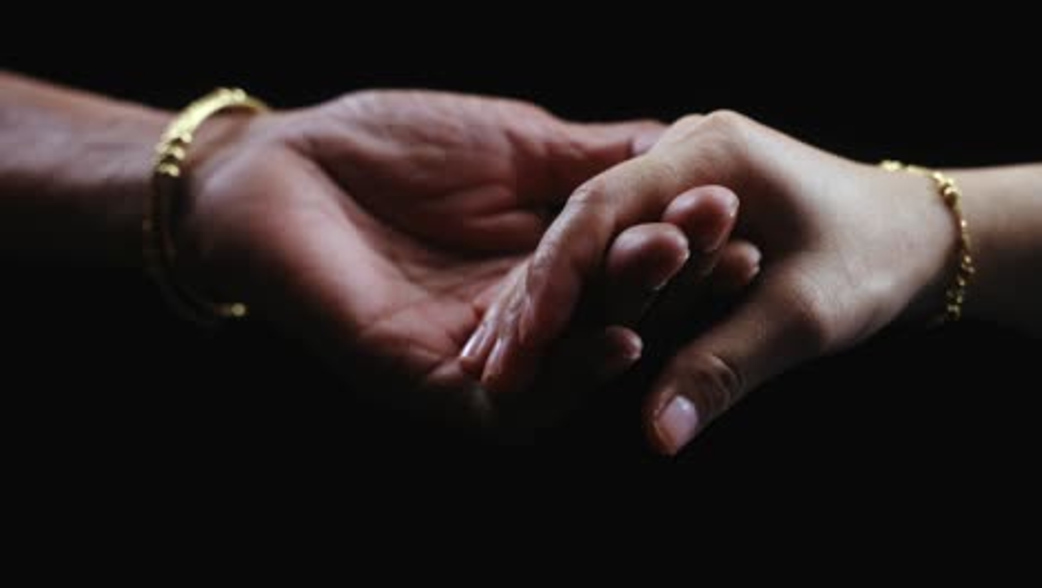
Seen from the camera, the gold bangle located at (168,203) lies at a depth of 425 mm.
By my estimate, the point at (724,281) is 325 mm from the camera.
Seen from the camera, the point at (544,321) lies at a depth of 313 mm.
